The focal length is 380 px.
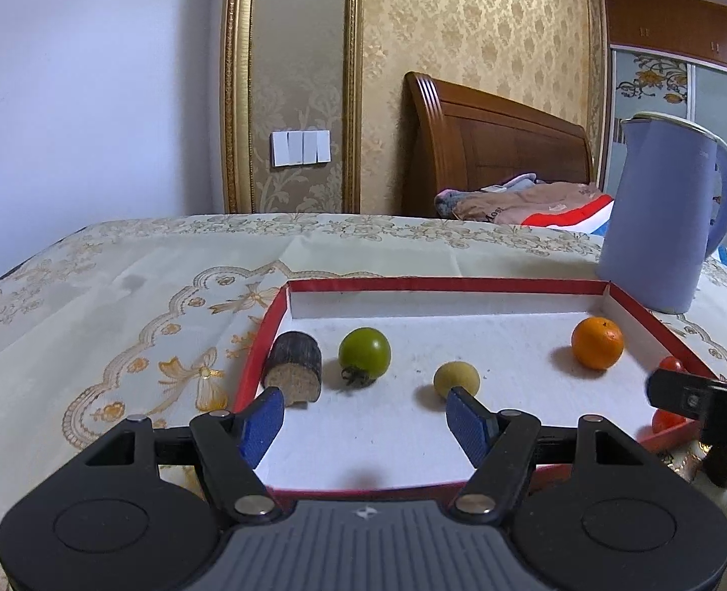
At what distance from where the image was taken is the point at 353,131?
3.291 ft

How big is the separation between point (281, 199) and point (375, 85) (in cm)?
49.0

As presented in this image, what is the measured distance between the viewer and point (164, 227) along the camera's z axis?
570 mm

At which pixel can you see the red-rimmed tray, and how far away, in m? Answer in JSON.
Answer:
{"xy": [521, 287], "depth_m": 0.319}

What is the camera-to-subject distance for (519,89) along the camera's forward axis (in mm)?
1567

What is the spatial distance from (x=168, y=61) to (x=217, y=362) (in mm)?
838

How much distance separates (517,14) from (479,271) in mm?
1795

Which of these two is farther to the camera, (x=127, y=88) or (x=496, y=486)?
(x=127, y=88)

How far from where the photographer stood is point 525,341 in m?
0.287

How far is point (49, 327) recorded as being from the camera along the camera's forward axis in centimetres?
27.6

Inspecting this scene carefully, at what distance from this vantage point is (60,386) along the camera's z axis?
0.693 ft

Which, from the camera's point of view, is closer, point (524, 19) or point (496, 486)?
point (496, 486)

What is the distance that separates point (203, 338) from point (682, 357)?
39.4 centimetres

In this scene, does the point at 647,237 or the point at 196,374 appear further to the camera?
the point at 647,237

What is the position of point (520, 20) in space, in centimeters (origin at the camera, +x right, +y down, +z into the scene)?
(78.7, -139.4, 140.7)

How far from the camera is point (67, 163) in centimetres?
61.7

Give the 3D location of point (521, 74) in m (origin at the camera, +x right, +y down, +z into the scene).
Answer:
(0.790, -1.115, 1.541)

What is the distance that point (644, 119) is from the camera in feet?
1.027
